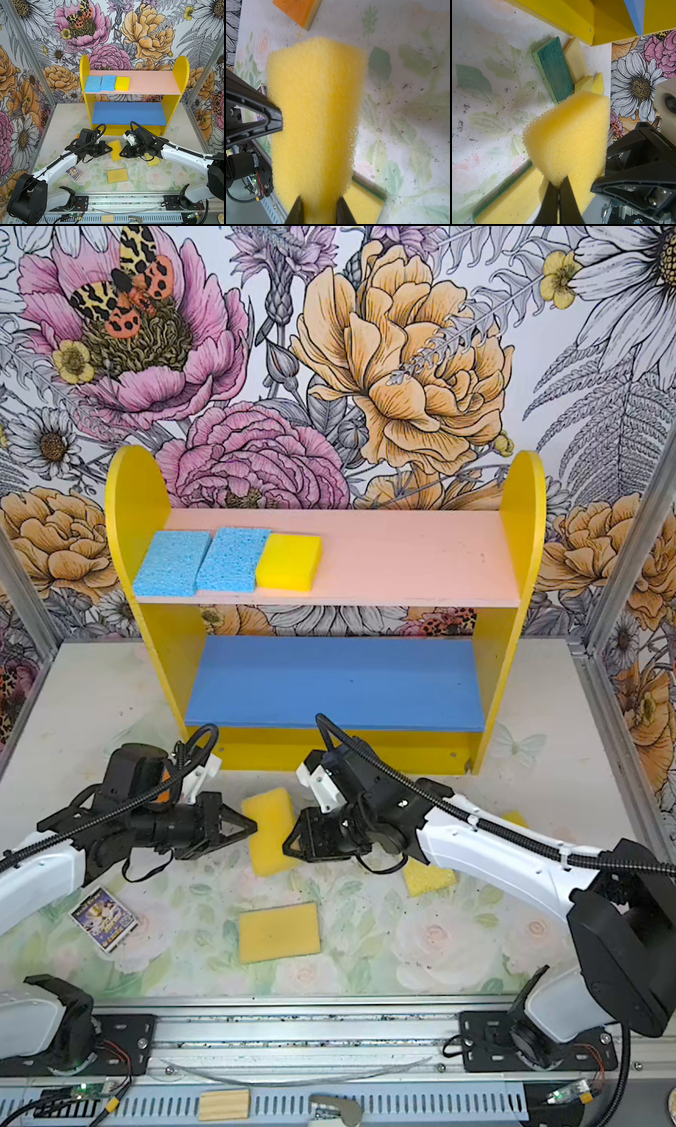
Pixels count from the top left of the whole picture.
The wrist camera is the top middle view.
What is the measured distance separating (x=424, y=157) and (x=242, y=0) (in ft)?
1.926

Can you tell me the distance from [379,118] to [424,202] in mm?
101

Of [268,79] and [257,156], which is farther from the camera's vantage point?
[257,156]

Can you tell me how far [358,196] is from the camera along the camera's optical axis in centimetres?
18.4

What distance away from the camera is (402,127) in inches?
7.07

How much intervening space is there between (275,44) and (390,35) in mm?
256

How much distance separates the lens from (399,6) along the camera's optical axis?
0.185 metres

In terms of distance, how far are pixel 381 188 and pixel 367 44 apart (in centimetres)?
18.3

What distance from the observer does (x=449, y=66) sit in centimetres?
15.9

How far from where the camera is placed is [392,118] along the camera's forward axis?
185mm

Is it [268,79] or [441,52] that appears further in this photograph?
[441,52]

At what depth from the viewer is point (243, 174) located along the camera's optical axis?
0.311 meters

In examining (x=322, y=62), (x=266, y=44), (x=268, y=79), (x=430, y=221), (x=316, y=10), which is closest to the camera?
(x=322, y=62)

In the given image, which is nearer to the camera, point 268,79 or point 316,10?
point 268,79

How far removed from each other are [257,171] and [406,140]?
0.354 meters

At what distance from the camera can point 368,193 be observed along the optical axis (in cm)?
18.5

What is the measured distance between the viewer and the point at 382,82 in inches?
7.61

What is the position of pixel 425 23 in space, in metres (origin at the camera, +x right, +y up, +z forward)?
(0.091, 0.087, 0.171)

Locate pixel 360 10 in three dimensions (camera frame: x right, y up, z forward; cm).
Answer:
(2.9, 13.1, 21.2)

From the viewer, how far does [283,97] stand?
0.301ft

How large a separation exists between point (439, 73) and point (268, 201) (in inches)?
16.63

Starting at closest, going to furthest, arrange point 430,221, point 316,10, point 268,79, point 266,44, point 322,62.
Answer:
point 322,62
point 268,79
point 430,221
point 316,10
point 266,44

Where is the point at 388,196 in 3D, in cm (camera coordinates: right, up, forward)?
(6.4, -10.3, 18.6)
